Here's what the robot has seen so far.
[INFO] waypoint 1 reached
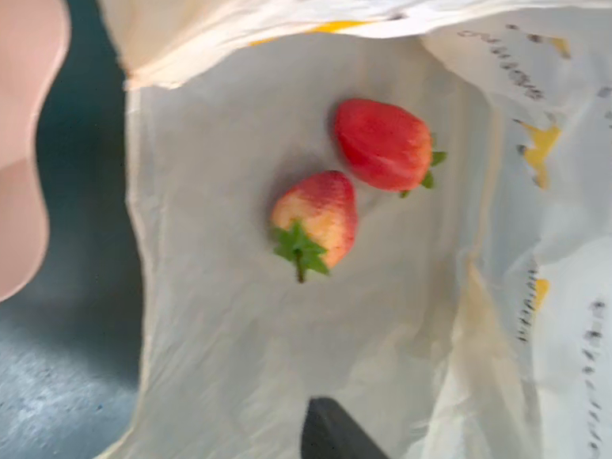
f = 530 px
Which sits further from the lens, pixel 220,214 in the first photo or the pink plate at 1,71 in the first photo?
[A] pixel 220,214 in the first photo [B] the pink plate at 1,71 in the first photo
A
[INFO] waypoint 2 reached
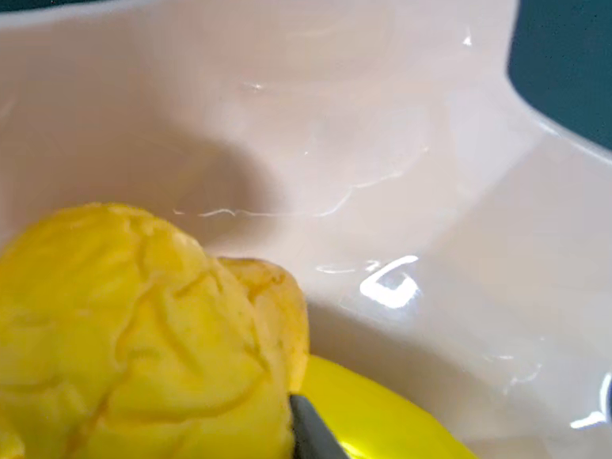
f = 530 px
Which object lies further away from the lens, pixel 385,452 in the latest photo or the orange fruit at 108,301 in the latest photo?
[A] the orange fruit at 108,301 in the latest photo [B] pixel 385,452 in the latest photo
B
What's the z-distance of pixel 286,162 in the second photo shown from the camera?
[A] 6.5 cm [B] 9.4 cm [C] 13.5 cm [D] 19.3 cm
C
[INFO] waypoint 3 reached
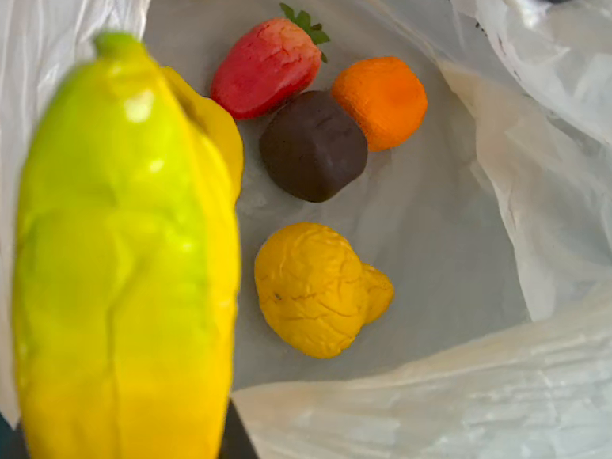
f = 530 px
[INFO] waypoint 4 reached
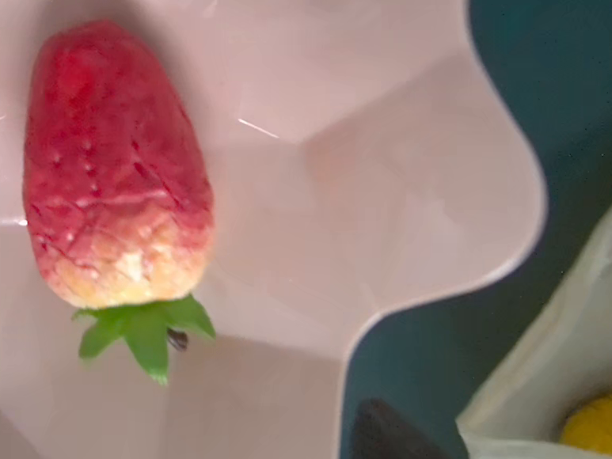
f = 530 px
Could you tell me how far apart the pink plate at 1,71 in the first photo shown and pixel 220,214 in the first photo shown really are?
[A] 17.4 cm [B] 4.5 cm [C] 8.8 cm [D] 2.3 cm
A
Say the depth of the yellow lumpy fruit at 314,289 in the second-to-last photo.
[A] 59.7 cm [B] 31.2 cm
B
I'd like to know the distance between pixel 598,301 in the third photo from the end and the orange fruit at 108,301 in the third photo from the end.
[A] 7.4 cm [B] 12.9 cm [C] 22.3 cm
B
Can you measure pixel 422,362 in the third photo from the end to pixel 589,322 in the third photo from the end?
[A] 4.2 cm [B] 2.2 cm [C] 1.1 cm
A
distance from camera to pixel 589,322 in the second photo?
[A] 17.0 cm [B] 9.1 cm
A
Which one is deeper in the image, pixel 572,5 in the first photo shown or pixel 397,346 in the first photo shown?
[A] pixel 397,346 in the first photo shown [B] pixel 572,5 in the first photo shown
A
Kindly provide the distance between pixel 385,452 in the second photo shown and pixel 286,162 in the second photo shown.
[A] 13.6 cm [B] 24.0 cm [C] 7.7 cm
C
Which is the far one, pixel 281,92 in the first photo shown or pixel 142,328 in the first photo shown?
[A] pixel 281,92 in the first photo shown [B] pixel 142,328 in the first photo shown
A
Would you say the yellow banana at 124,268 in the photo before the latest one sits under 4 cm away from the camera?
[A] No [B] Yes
A
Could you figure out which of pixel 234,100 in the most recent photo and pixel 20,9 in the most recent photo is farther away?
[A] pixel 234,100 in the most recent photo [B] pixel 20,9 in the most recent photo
A
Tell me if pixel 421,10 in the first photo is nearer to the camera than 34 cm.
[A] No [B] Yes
B
